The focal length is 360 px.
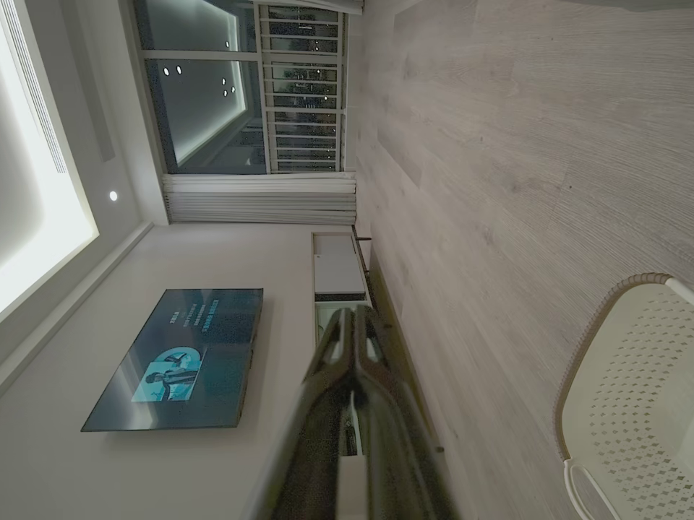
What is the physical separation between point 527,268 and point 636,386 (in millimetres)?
403

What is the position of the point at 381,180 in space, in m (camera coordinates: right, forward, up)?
(0.262, 2.721, 0.601)

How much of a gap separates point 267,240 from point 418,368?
8.474 feet

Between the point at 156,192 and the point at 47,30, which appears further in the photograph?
the point at 156,192

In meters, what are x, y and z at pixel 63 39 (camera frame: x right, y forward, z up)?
(-2.764, 3.427, 2.160)

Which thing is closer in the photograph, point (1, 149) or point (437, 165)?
point (437, 165)

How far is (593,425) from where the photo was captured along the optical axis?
49.3 cm

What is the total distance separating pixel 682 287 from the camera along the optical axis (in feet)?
1.07

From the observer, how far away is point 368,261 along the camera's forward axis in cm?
339.1

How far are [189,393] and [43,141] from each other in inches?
114.61

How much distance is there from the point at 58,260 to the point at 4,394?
56.49 inches

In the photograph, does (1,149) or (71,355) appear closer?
(71,355)

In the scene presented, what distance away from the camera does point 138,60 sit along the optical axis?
4.05 m

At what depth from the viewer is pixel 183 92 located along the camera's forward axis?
440.9 cm

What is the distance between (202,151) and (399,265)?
3608 mm

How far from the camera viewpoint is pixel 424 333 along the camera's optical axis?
1.71 meters

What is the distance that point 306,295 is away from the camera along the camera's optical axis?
2.91 meters

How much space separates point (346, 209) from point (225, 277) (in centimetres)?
170.1

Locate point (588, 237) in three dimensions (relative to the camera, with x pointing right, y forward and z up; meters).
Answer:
(0.443, 0.652, 0.041)

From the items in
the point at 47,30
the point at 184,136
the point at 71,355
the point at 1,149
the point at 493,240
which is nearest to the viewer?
the point at 493,240

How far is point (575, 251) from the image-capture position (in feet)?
2.24

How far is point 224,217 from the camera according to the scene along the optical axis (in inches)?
172.29

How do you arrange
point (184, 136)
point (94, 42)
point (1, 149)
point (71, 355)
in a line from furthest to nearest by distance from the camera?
point (184, 136) → point (94, 42) → point (1, 149) → point (71, 355)
